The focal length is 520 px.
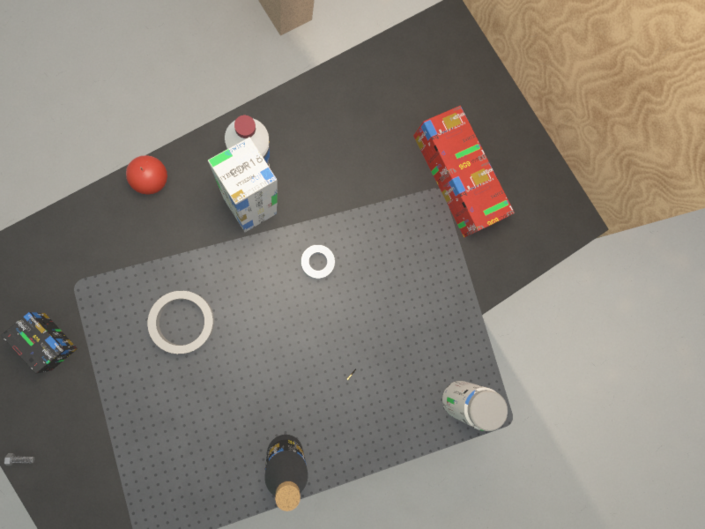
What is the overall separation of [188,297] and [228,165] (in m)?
0.26

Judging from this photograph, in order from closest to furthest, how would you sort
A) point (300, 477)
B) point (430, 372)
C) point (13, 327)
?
point (300, 477)
point (13, 327)
point (430, 372)

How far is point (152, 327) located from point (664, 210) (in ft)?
2.80

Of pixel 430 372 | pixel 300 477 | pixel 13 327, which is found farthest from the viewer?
pixel 430 372

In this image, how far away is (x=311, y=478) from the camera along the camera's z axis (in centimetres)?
85.6

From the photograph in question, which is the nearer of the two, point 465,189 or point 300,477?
point 300,477

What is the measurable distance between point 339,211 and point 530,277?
37.5 centimetres

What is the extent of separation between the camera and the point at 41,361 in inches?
30.19

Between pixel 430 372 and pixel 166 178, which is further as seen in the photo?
pixel 430 372

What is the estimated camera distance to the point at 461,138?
896 mm

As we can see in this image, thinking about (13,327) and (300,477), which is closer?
(300,477)

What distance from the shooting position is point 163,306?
0.84m

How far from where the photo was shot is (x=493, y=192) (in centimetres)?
89.2

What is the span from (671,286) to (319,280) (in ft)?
5.61

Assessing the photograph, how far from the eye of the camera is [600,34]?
0.77m

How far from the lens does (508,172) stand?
3.202ft

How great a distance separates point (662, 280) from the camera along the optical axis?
200.7cm

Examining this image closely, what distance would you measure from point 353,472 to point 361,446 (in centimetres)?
4.3

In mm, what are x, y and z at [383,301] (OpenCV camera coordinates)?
(55, 65, 910)

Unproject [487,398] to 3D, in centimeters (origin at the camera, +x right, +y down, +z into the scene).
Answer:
(20.5, 20.2, 78.0)

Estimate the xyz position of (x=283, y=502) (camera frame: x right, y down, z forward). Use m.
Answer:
(-0.084, 0.290, 0.626)

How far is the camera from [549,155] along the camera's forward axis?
99.2 centimetres

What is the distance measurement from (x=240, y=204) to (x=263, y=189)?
0.04 m
